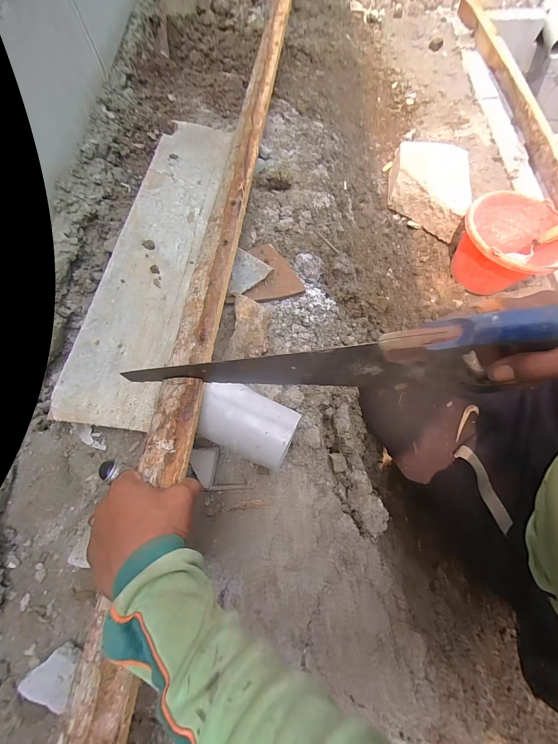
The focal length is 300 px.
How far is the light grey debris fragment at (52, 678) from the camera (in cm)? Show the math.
Edge pixels: (69, 642), (38, 705)
Physical span ≈ 8.7 cm
Span in pixels = √((69 − 38)² + (705 − 642)²) = 70 px
Depth = focal length × physical span / span in pixels = 300 × 8.7 / 70 = 37.3 cm
